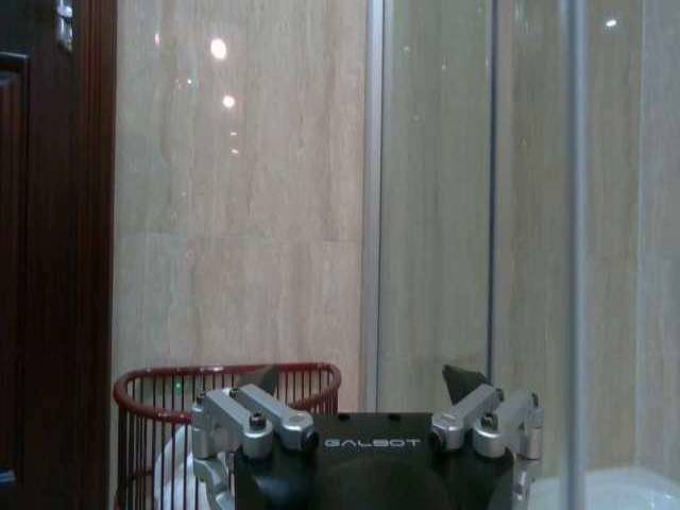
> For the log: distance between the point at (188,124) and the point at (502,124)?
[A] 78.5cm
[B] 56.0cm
B
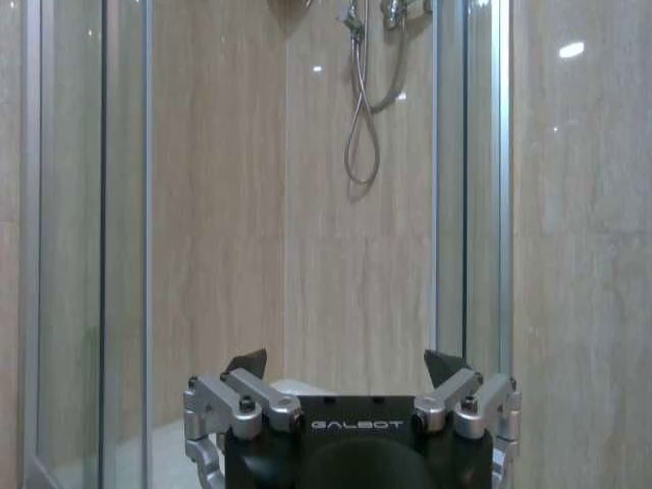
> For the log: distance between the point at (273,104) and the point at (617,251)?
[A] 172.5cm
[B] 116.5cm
B
